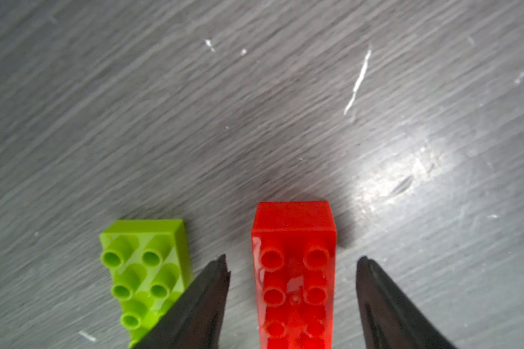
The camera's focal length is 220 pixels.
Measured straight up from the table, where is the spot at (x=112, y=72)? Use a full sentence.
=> Relative to the table, the height of the spot at (x=112, y=72) is 0.0 cm.
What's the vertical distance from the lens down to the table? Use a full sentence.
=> The camera is 8.7 cm above the table.
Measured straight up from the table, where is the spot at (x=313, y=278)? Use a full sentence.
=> Relative to the table, the height of the spot at (x=313, y=278) is 2.1 cm.
